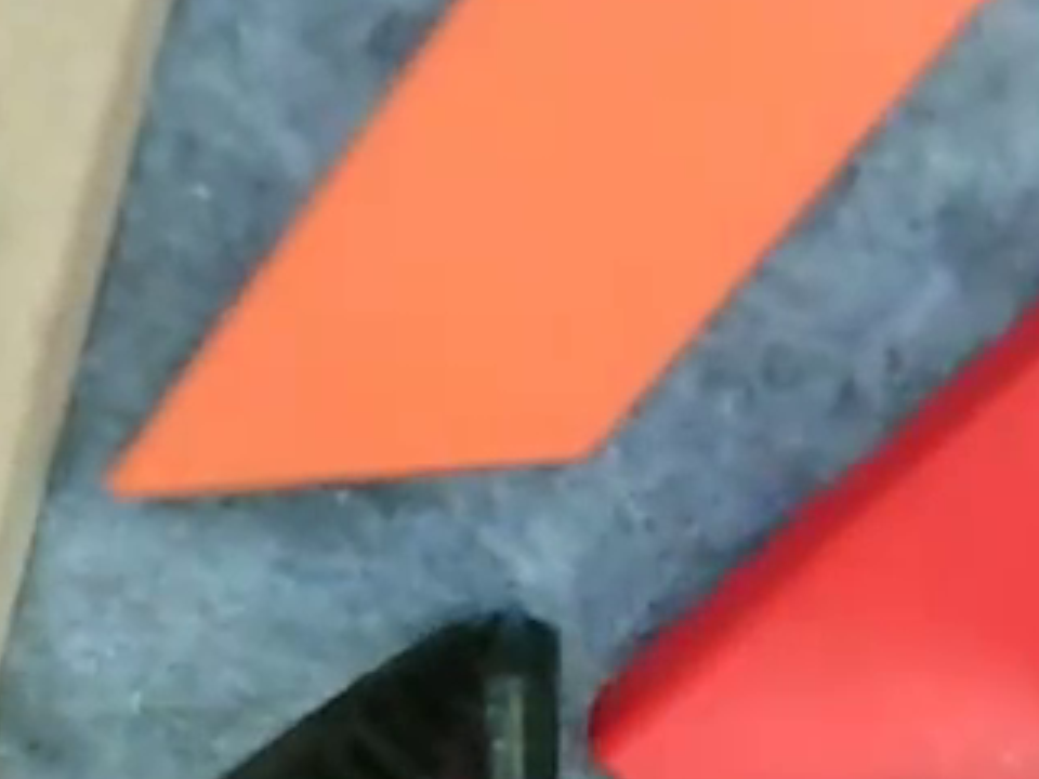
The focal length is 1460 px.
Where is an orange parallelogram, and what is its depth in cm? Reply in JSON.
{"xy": [586, 202], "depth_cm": 9.4}
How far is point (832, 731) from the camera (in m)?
0.109
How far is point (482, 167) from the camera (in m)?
0.093
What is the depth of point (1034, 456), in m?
0.101
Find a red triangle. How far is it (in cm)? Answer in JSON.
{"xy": [1037, 621], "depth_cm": 10.5}
